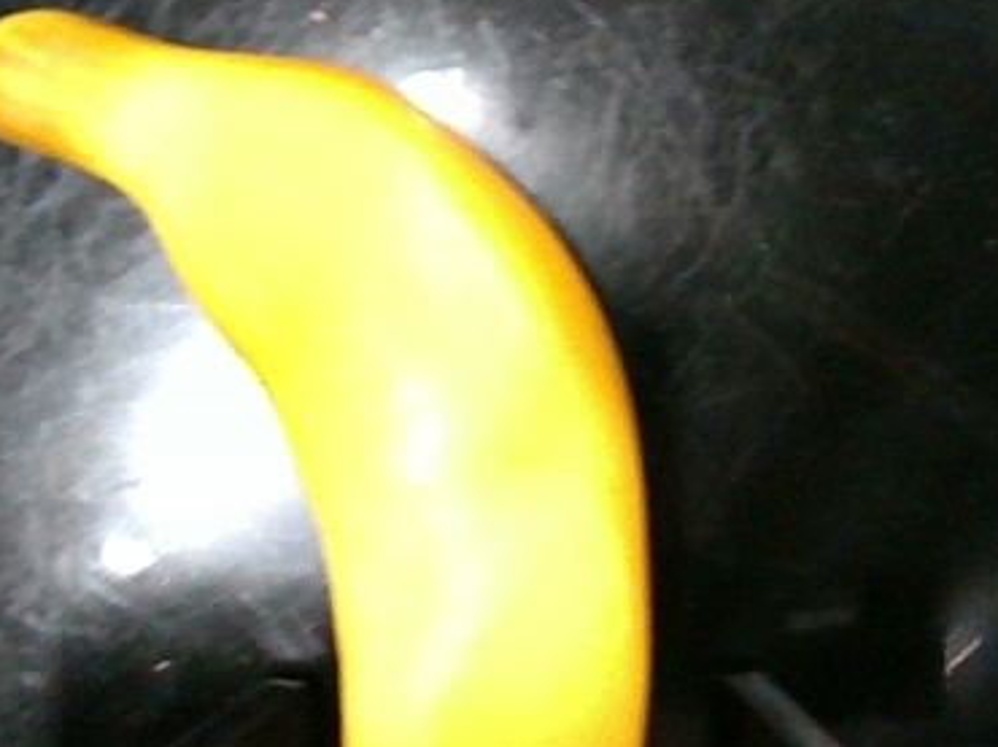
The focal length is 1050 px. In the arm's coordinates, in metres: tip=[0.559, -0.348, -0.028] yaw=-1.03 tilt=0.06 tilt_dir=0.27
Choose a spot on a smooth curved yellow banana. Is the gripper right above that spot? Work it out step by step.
Smooth curved yellow banana: pixel (422, 330)
Going straight down, the gripper lands at: (522, 690)
Offset right in the image ≈ -0.006 m
Offset up in the image ≈ 0.060 m
Image right, in the arm's axes = (cos(yaw), sin(yaw)) = (cos(-1.03), sin(-1.03)) = (0.515, -0.857)
Image up, in the arm's axes = (-sin(yaw), cos(yaw)) = (0.857, 0.515)
Move = offset right · image right + offset up · image up = -0.006 · (0.515, -0.857) + 0.060 · (0.857, 0.515) = (0.048, 0.036) m
New position = tip + move = (0.559, -0.348) + (0.048, 0.036) = (0.607, -0.312) m
Length of the move = √(0.048² + 0.036²) = 0.060 m
Lined up (within 0.02 m)? 0.060 ≥ 0.02, so no
